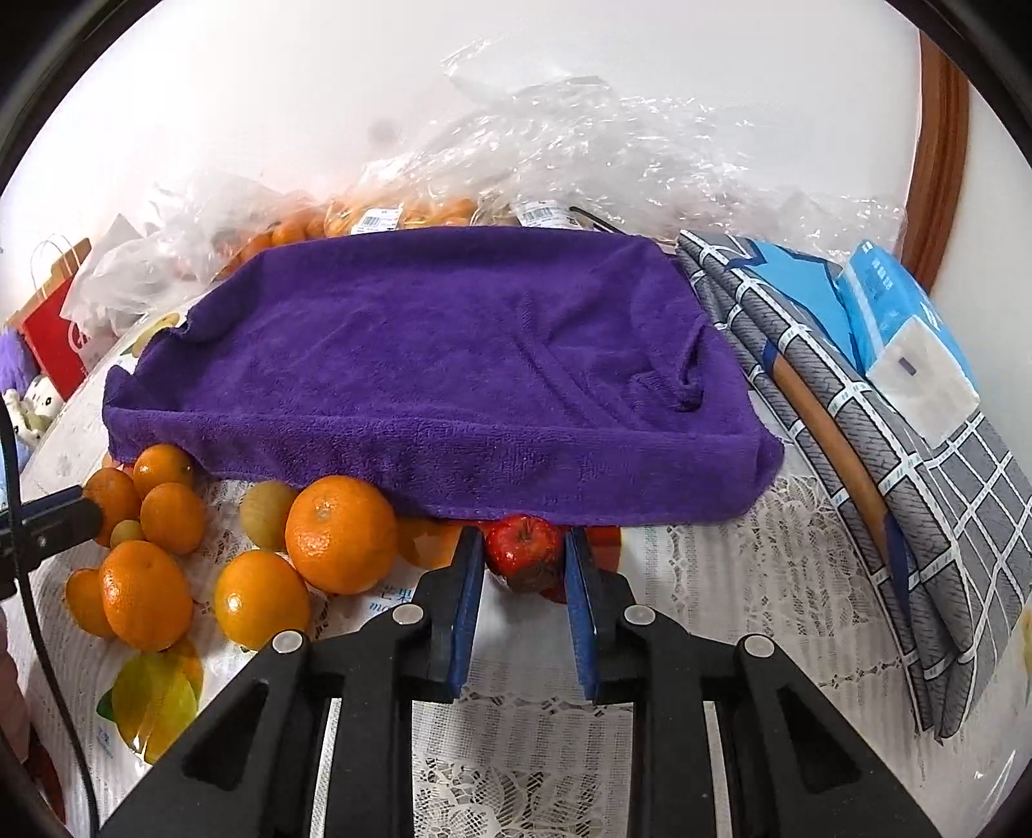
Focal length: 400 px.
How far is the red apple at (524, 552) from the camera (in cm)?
11.9
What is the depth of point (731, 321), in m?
0.204
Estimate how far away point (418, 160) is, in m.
0.339
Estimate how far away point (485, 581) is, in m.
0.129
